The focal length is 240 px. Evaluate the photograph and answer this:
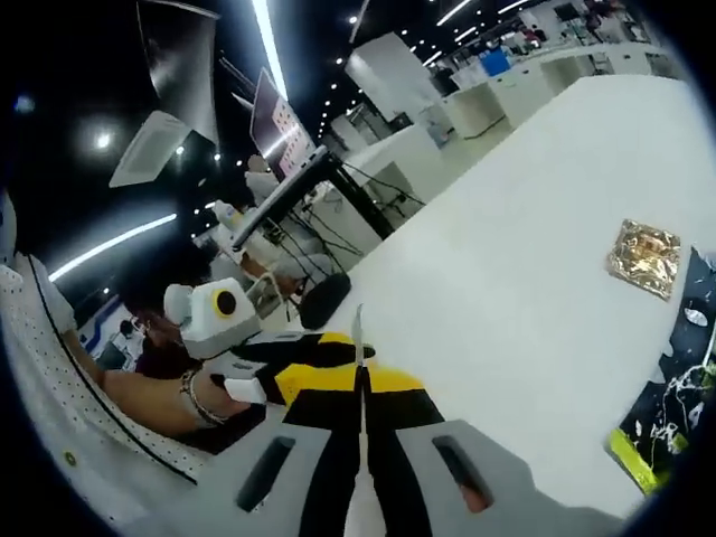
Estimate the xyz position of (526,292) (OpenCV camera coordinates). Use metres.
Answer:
(0.128, 0.023, 0.152)

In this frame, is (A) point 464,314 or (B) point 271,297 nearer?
(A) point 464,314

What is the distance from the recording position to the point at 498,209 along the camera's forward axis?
0.807 feet

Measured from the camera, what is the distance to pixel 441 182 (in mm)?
1875

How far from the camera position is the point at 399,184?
192.4 cm

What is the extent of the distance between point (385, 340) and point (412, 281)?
0.256 feet

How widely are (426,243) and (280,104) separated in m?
0.43

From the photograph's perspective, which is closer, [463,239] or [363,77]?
[463,239]

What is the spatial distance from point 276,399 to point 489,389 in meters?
0.15

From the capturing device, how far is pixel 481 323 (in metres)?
0.16

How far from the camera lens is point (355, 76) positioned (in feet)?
12.81

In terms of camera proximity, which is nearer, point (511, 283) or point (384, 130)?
point (511, 283)

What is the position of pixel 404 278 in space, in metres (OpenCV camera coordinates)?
(0.051, 0.017, 0.282)

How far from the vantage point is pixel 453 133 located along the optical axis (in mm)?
3724

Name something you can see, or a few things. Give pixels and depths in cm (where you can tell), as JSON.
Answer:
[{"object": "dark packet", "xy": [671, 387]}, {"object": "gold foil packet", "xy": [642, 255]}, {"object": "table", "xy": [503, 280], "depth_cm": 17.6}]

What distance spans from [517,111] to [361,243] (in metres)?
2.32

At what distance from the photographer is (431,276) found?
0.25 meters

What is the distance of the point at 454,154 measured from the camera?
2.89 metres
